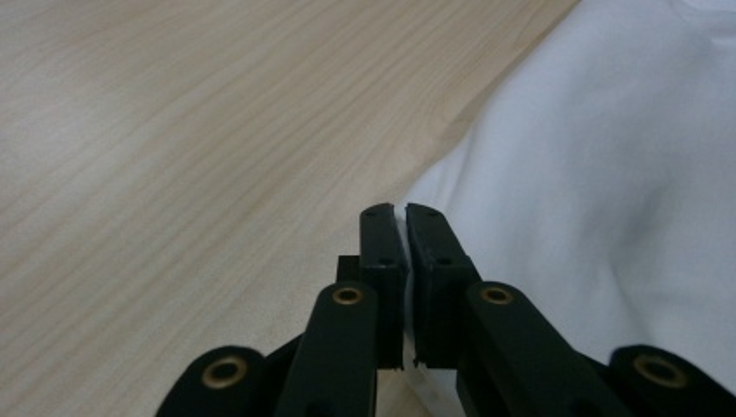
Could you check if the point at 389,165 is closer to the camera than 20 inches? Yes.
In three-dimensional space, how far apart are the point at 443,145 and the point at 117,266 in inches? Don't use digits. Six inches.
Please tell me the depth of the point at 110,115 as seen from the camera. Report lengths in inches. Don't use digits. Seven inches.
I need to know if the point at 407,398 is closer than 3.3 inches to the camera. No.
Can you tell how far the point at 431,190 is from the camera in inches? Don't use digits. Six inches.
What is the Euclidean distance between the point at 431,190 and the point at 315,167 in inches? Don't use digits. Two inches.
For this image, determine the depth of the point at 117,266. Report lengths in inches. Don't use digits. Six inches.
